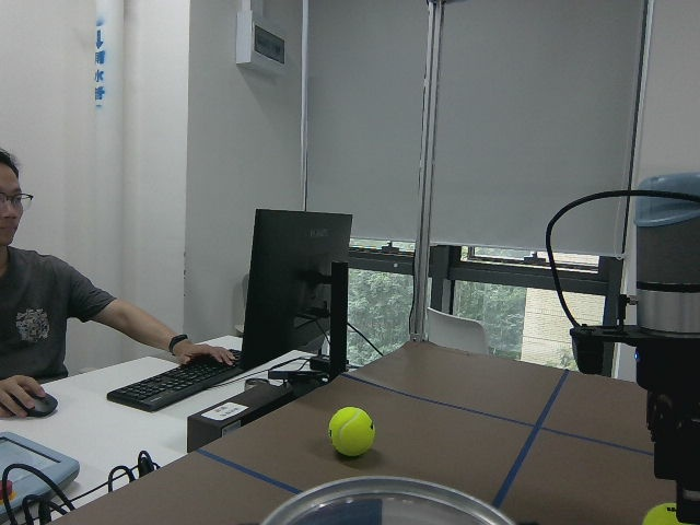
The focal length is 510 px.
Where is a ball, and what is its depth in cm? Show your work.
Location: (351, 427)
Endpoints: (334, 414), (367, 447)
Size in the image = sqrt((367 - 334)^2 + (447 - 414)^2) = 47 px
True size: about 6.6 cm
Depth = focal length * true size / size in the image = 510 * 6.6 / 47 = 71.6 cm
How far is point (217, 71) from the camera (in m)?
2.349
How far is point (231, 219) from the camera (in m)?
2.529
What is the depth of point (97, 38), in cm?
226.2
